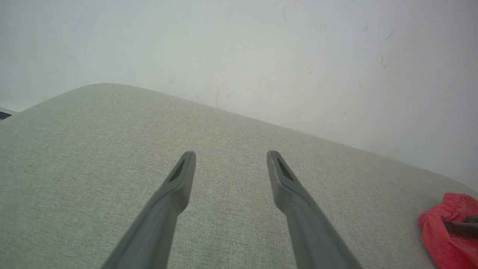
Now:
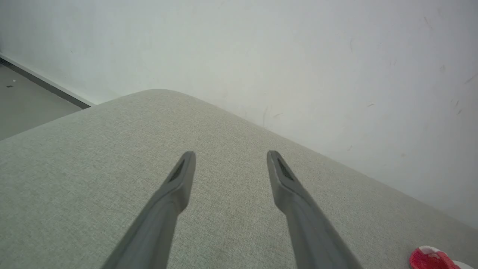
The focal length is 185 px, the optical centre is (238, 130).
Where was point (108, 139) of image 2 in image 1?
[38, 142]
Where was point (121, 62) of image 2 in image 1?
[48, 61]
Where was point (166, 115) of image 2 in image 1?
[105, 108]
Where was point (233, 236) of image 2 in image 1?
[188, 207]
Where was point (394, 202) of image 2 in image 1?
[338, 152]
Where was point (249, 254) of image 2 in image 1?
[205, 219]
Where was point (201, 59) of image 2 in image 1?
[139, 46]
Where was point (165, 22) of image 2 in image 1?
[91, 9]
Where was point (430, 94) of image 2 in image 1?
[358, 54]
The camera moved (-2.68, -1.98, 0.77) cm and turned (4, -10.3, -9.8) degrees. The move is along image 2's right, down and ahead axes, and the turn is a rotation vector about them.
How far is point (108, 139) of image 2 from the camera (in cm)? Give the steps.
In image 1: (38, 142)
Lens distortion: too large to triangulate
Depth ≈ 24.9 cm
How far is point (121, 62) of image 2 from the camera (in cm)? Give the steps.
In image 1: (48, 61)
Lens distortion: too large to triangulate
Depth ≈ 64.7 cm
